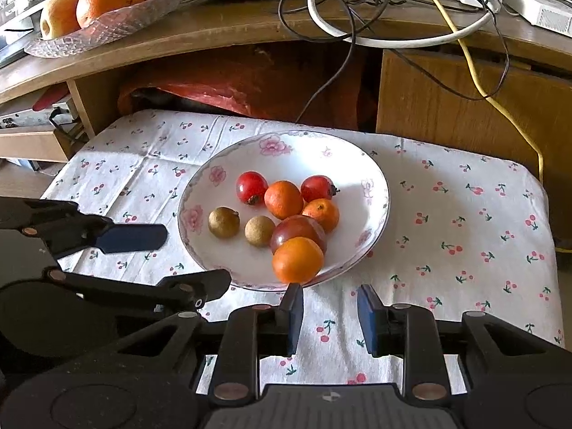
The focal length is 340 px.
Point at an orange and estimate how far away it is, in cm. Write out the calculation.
Pixel: (299, 258)
Edges: (277, 277), (317, 245)
Size in the image = sqrt((317 - 277)**2 + (277 - 245)**2) = 51 px
Real size ~ 3.4 cm
Depth = focal length * real size / size in the image = 340 * 3.4 / 51 = 22.7 cm
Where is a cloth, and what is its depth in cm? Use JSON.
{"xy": [466, 239], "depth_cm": 28.4}
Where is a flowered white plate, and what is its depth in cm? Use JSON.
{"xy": [297, 154], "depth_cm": 34.4}
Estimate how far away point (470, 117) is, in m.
0.334
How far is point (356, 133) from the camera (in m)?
0.366
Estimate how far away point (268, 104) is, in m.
0.406
